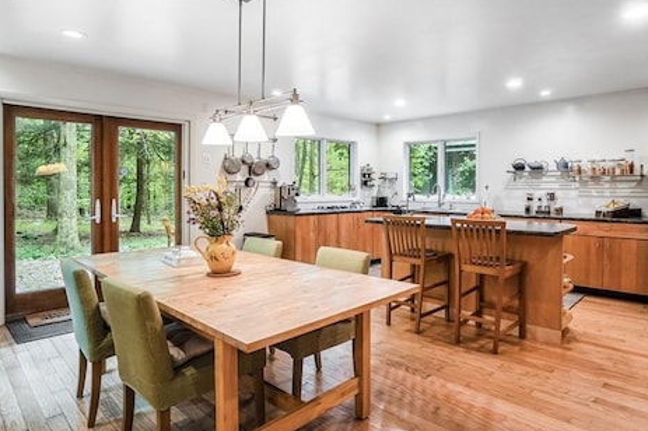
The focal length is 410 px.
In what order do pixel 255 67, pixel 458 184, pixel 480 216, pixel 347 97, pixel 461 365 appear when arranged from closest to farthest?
pixel 461 365, pixel 480 216, pixel 255 67, pixel 347 97, pixel 458 184

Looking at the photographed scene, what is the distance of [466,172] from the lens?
20.9 ft

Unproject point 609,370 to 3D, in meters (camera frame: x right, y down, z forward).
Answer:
(1.98, 1.07, 2.72)

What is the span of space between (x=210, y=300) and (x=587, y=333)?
10.4 ft

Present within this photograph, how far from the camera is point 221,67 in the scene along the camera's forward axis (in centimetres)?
420

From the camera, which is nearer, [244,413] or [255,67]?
[244,413]

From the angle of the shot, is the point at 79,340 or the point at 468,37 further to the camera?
the point at 468,37

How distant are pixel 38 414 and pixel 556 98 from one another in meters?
5.98

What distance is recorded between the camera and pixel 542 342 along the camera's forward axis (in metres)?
3.26

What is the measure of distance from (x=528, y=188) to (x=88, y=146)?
5485mm

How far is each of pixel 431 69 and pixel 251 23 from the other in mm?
1904

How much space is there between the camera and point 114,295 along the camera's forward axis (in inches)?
73.5

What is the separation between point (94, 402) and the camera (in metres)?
2.40

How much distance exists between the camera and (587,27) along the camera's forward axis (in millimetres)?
2794

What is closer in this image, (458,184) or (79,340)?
(79,340)

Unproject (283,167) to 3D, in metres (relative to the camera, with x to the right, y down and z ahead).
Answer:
(-0.57, -0.72, 6.10)

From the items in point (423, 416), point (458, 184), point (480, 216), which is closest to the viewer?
point (423, 416)

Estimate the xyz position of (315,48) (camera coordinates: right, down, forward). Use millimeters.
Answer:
(-65, -1461, 3530)

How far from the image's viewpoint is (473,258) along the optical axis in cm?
326

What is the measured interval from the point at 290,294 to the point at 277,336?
519 millimetres

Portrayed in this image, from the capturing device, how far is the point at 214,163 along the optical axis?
17.4ft

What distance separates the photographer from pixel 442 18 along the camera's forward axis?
9.21 feet

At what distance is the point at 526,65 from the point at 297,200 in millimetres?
3728
